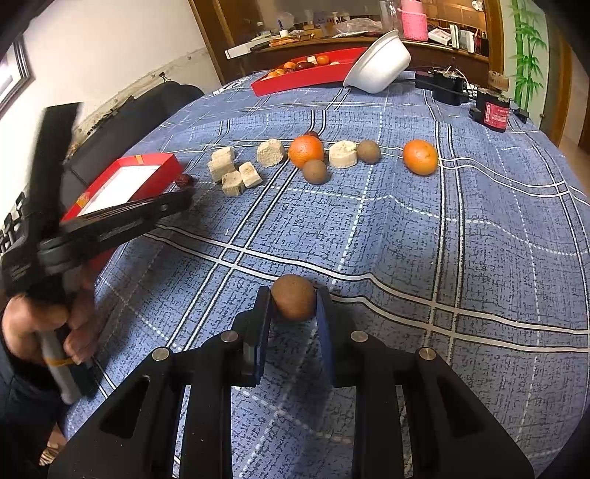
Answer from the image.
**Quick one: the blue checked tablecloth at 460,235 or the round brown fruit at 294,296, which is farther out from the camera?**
The blue checked tablecloth.

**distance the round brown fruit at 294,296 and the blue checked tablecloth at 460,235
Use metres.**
Around 0.123 metres.

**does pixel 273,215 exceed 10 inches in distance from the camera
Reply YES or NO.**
NO.

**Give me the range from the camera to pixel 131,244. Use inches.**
Around 8.2 inches.

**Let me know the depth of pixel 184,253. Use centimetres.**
Around 17.8 centimetres.

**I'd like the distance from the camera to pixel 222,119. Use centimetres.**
Around 37.6 centimetres.

